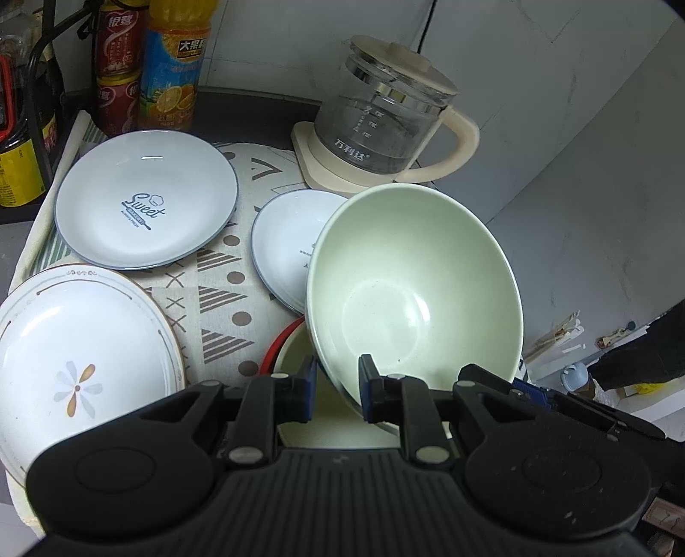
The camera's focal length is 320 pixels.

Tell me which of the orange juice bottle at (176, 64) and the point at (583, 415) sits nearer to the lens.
the point at (583, 415)
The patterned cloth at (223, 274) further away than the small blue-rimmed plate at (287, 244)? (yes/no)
no
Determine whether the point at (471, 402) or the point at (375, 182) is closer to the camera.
the point at (471, 402)
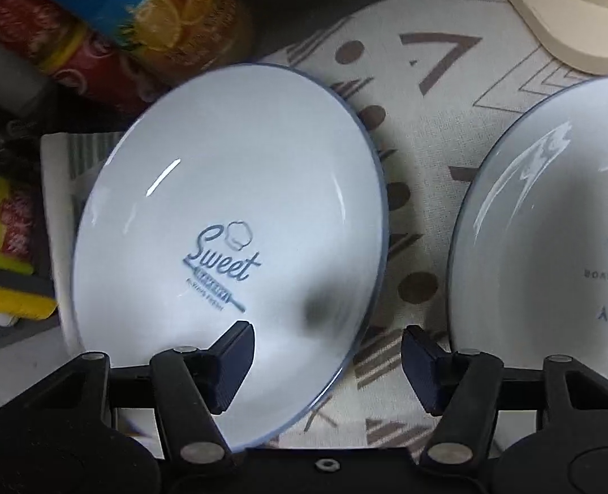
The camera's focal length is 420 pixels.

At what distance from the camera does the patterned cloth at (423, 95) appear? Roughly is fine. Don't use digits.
twenty centimetres
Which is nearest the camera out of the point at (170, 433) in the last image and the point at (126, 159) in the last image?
the point at (170, 433) in the last image
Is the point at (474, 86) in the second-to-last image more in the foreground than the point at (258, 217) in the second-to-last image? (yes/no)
no
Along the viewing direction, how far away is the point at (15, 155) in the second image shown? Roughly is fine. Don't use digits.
twenty-five centimetres
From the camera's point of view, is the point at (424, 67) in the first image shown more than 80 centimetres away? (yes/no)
no
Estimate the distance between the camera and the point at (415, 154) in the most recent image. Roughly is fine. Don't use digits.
nineteen centimetres
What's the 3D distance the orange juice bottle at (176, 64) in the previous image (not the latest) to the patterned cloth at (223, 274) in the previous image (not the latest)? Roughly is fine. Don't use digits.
twenty-five centimetres
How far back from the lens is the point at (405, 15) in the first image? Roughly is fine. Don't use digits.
thirty-five centimetres
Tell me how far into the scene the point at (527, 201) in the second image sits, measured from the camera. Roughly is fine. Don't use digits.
fifteen centimetres
